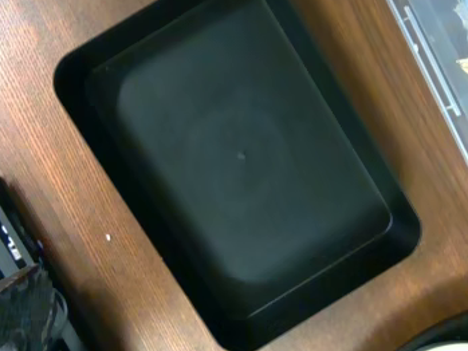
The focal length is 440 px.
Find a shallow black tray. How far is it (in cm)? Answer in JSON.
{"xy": [211, 113], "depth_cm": 36.6}
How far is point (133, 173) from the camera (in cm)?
36.5
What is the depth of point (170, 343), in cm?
37.7
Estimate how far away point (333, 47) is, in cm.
37.2
